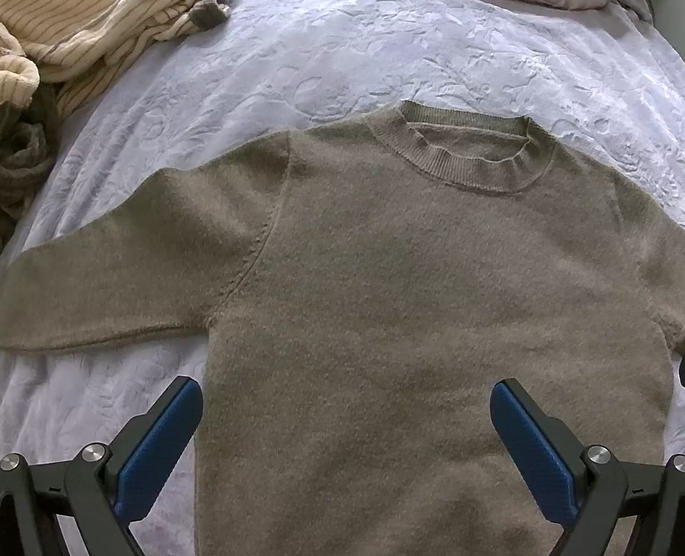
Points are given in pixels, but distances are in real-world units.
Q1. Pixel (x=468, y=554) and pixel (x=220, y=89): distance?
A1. 48.3 cm

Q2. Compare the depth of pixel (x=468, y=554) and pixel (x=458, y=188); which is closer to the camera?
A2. Pixel (x=468, y=554)

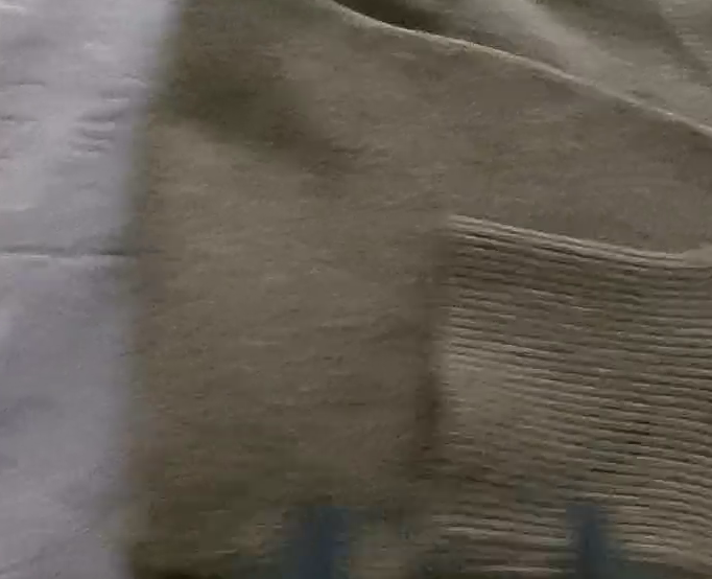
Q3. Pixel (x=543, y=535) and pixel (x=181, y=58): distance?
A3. 14.6 cm

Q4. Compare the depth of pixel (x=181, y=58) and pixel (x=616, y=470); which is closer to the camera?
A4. Pixel (x=616, y=470)

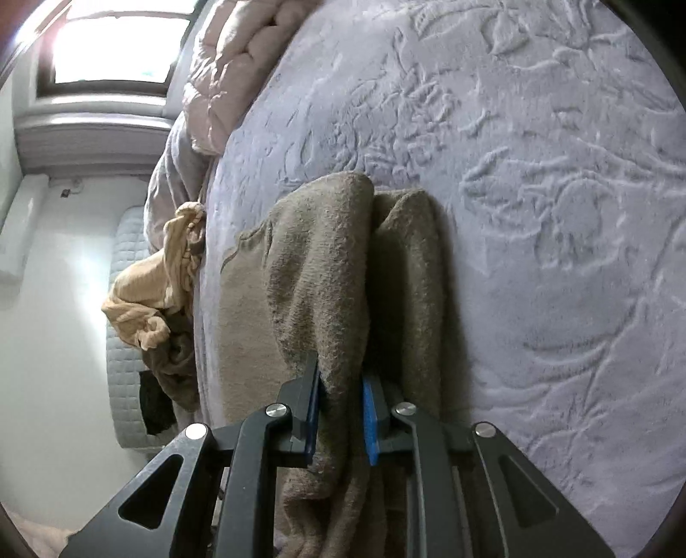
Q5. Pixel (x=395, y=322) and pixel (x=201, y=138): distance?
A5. 73.1 cm

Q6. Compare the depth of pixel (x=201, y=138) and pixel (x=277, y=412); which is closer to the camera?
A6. Pixel (x=277, y=412)

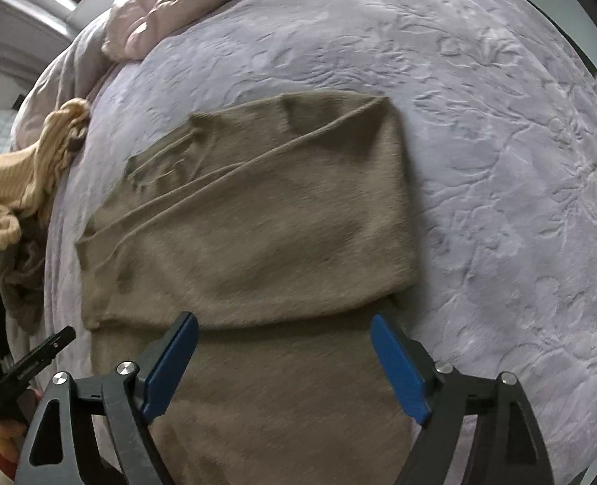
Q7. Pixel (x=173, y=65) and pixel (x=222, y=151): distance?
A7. 22.9 cm

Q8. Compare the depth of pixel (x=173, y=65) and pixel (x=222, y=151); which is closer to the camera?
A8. Pixel (x=222, y=151)

